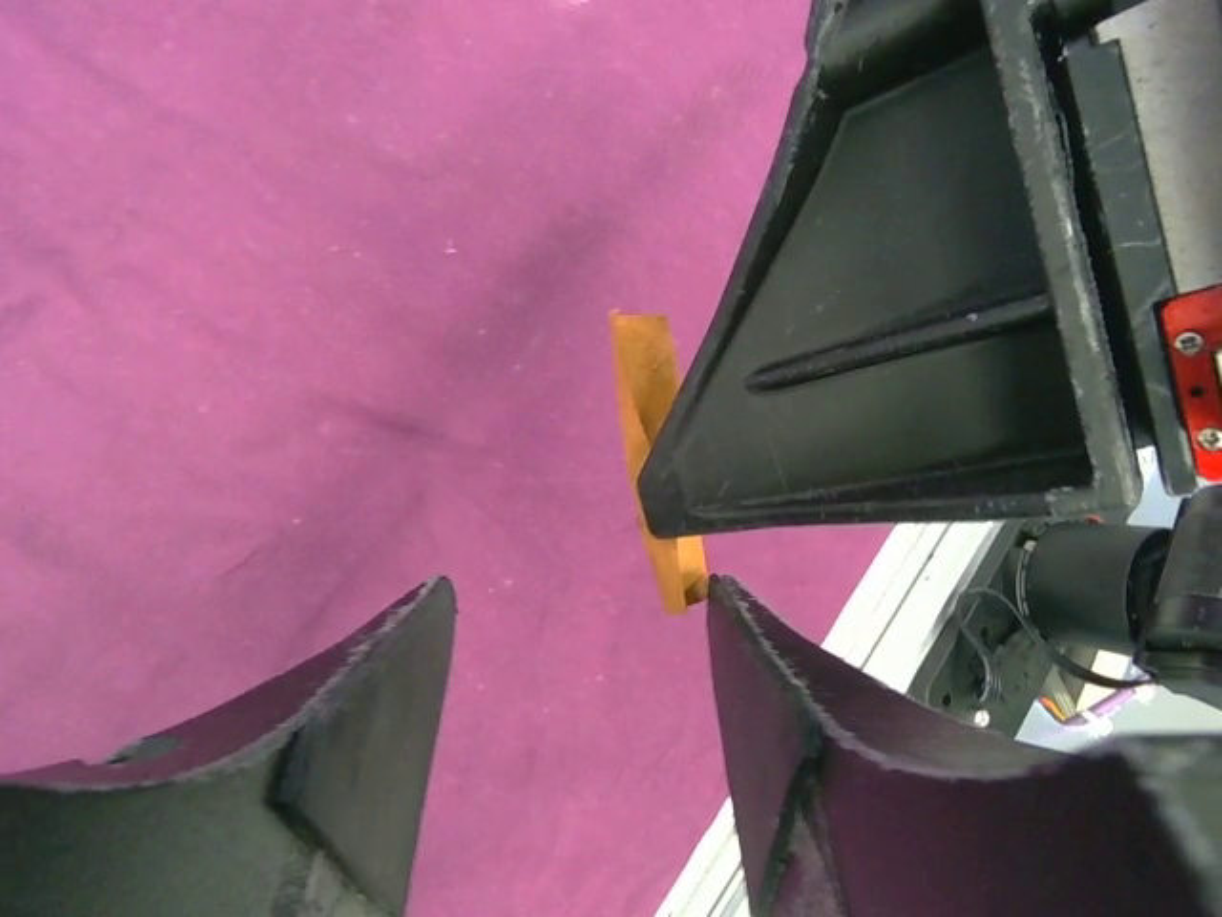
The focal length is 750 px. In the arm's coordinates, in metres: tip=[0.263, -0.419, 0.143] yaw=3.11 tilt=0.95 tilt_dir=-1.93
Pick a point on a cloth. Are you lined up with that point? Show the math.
Cloth: at (325, 243)
Spot straight below the gripper: (448, 546)
Error right in the image ≈ -0.043 m
Error up in the image ≈ 0.101 m
Image right, in the arm's axes = (cos(yaw), sin(yaw)) = (cos(3.11), sin(3.11)) = (-1.000, 0.032)
Image up, in the arm's axes = (-sin(yaw), cos(yaw)) = (-0.032, -1.000)
Move = error right * image right + error up * image up = -0.043 * (-1.000, 0.032) + 0.101 * (-0.032, -1.000) = (0.040, -0.102) m
Goal = tip + move = (0.263, -0.419) + (0.040, -0.102) = (0.303, -0.521) m
Distance to move = sqrt(0.040^2 + (-0.102)^2) = 0.110 m
Lined up (within 0.02 m)? 0.110 >= 0.02, so no
